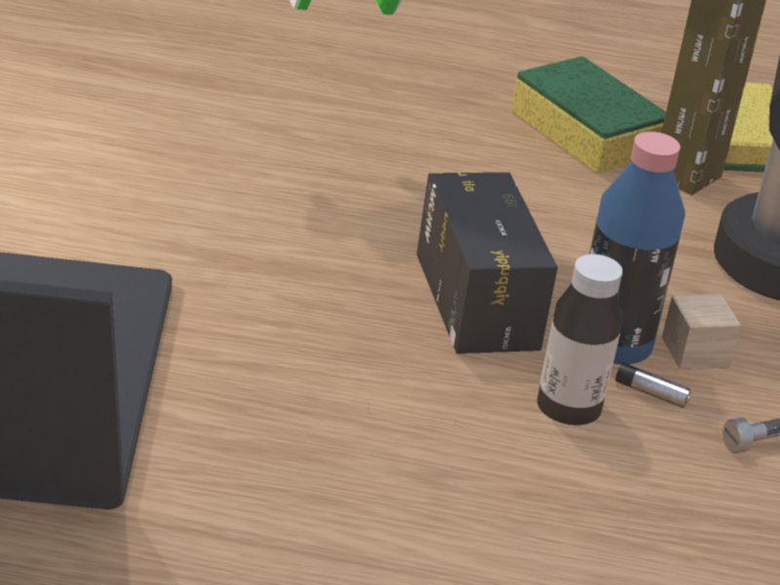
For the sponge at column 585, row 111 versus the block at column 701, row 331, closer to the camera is the block.
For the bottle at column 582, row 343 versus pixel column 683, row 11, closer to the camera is the bottle at column 582, row 343.
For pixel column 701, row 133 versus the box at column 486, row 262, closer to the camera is the box at column 486, row 262.
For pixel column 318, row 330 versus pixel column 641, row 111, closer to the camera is pixel column 318, row 330.
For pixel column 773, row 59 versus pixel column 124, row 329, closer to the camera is pixel column 124, row 329.
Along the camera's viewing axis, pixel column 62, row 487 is 1.07 m out.
